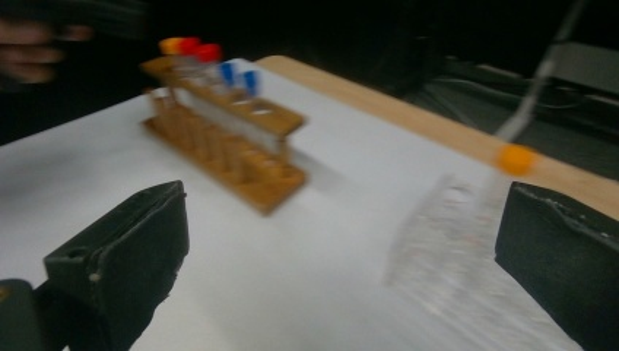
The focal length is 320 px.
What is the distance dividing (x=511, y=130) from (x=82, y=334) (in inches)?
66.79

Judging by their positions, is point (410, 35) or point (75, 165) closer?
point (75, 165)

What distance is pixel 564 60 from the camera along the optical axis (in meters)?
1.324

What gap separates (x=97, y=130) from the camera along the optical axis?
0.438 metres

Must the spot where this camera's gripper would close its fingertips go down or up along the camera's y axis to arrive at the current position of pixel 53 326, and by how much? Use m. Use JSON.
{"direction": "down", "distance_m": 0.019}

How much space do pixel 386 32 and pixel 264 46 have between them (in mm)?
569

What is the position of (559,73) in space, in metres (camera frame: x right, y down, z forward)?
(1.083, -0.436, 1.359)

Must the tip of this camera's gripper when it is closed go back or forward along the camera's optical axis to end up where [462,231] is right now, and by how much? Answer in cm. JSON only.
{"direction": "forward", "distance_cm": 10.6}

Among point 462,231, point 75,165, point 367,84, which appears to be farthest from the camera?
point 367,84

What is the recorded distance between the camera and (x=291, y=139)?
1.366 feet

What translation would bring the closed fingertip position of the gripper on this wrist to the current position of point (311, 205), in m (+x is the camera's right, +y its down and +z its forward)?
(-0.006, 0.025, 0.218)

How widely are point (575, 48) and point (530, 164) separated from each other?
1.528 meters

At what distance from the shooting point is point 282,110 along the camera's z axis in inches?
12.04

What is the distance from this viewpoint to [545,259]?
0.073 meters

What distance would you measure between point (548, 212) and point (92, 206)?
38.5 cm

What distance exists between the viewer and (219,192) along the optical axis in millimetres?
347

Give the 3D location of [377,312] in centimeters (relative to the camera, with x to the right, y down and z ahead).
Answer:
(5.3, 10.7, 24.7)

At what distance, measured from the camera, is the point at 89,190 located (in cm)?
35.0

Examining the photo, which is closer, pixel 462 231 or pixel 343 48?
pixel 462 231

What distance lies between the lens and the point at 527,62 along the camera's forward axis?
71.37 inches

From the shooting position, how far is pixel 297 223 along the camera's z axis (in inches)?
12.34

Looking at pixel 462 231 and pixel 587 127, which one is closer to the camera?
pixel 462 231

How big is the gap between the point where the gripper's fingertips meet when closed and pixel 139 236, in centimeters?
6.4

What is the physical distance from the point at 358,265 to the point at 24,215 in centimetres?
34.2

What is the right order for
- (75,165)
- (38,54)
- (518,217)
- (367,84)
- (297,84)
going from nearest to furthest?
1. (518,217)
2. (38,54)
3. (75,165)
4. (297,84)
5. (367,84)

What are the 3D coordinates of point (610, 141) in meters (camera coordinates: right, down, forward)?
(1.353, -0.151, 1.414)

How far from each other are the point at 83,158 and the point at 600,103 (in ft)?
7.152
